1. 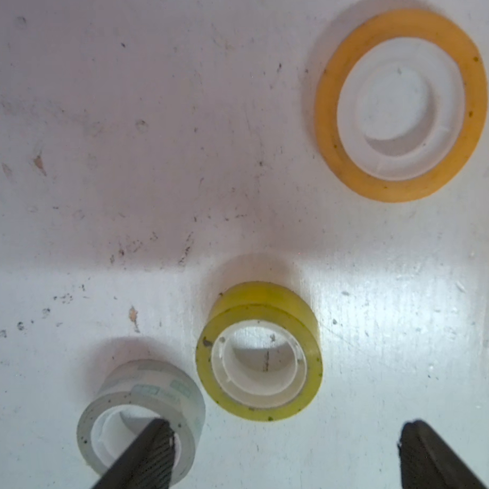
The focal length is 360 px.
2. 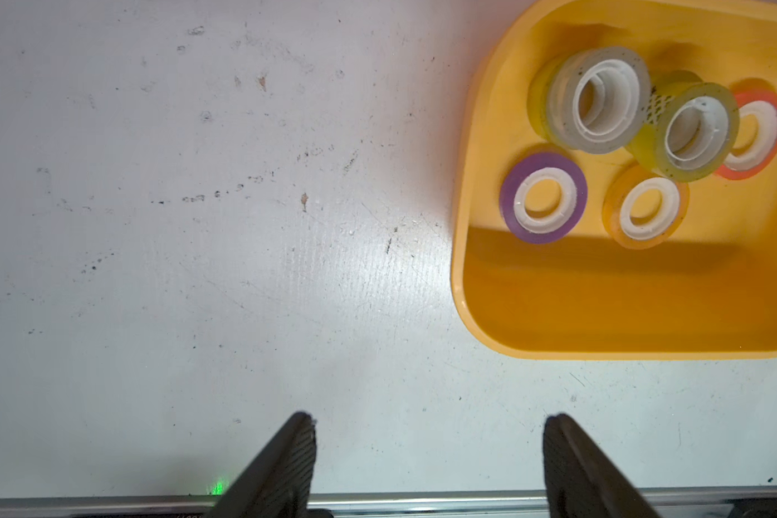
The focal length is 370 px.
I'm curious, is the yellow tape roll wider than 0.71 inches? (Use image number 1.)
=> Yes.
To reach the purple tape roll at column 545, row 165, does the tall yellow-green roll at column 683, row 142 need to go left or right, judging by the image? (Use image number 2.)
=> Left.
